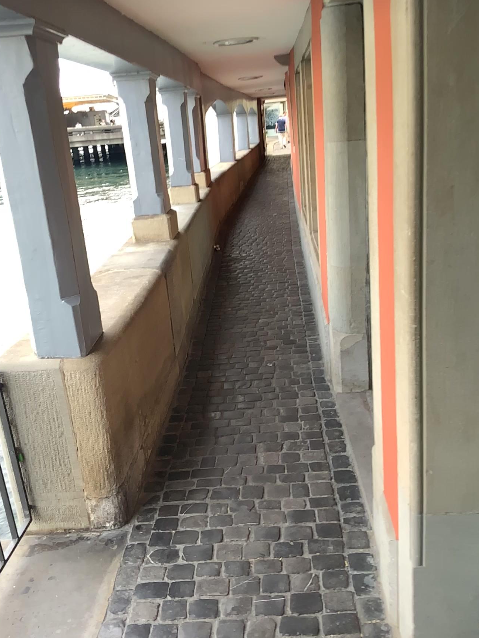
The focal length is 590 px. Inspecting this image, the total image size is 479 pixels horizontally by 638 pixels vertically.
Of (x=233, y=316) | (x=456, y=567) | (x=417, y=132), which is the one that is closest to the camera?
(x=417, y=132)

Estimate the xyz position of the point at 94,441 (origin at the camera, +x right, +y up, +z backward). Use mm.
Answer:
(-573, -485, -2348)

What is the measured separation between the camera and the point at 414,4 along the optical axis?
114cm

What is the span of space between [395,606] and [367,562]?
12.0 inches

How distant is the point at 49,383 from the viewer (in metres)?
2.23

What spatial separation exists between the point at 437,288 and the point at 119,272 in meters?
2.27

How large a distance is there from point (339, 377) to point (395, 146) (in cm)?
201

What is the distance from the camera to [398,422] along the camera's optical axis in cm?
166

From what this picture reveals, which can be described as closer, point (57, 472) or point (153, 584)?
point (153, 584)

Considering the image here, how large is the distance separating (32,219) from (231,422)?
5.19 feet

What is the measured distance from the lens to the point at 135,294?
114 inches

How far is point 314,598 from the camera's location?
1980 mm

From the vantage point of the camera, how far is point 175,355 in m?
3.72

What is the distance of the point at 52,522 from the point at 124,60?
2256mm

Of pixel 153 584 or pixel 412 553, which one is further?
pixel 153 584

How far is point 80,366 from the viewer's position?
2220 millimetres

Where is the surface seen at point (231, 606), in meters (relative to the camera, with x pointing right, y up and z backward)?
(-0.03, -0.95, -1.98)

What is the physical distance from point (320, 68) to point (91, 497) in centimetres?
224

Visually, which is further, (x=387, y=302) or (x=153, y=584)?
(x=153, y=584)

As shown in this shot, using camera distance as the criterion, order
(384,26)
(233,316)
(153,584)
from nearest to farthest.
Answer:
(384,26) < (153,584) < (233,316)

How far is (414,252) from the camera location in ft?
4.19

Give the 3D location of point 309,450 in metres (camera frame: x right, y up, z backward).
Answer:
(0.33, -0.63, -2.84)

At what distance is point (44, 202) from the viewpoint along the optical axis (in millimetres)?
2049
